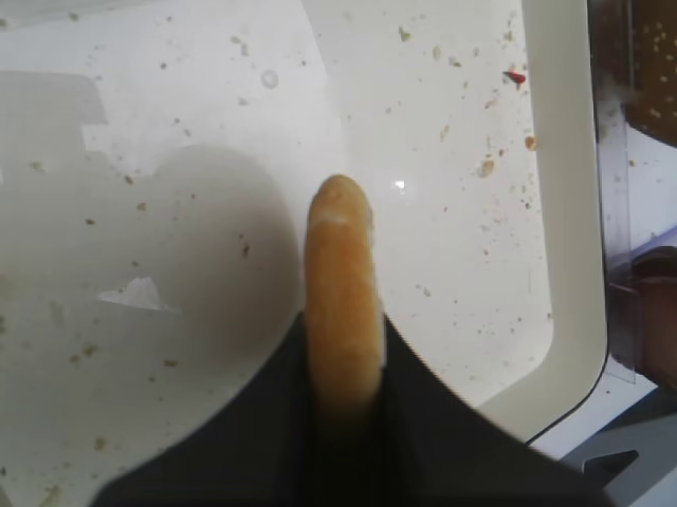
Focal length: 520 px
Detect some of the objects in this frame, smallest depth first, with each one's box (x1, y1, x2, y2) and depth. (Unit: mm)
- white plastic tray: [0, 0, 605, 507]; 160 mm
- clear plastic container: [588, 0, 677, 381]; 279 mm

